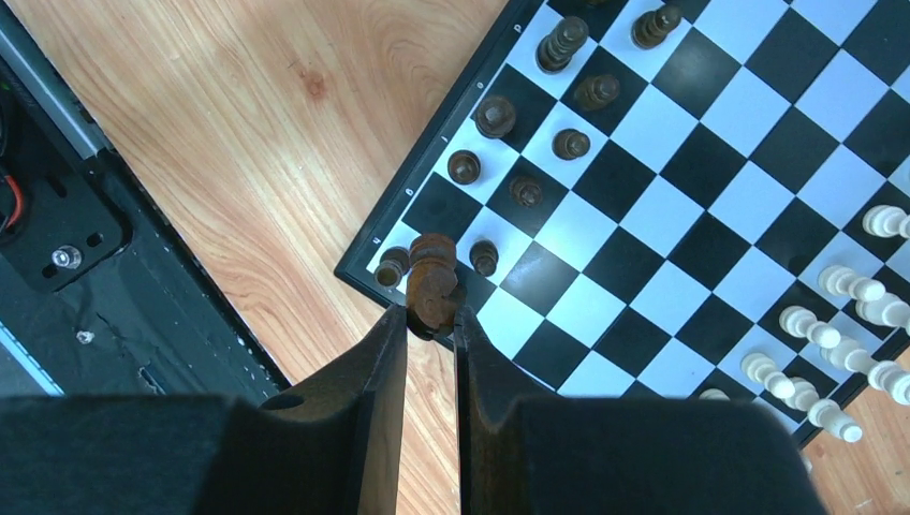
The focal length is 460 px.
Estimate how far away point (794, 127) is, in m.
0.225
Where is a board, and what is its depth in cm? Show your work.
Position in the image: (680, 236)
Opposite edges: (366, 222), (860, 222)
Size in the image = 860 - 366 = 494 px
True size ~ 25.5 cm
Distance = focal length * true size / size in the image = 460 * 25.5 / 494 = 23.7 cm
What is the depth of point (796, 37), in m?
0.216
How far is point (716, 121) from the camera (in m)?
0.226
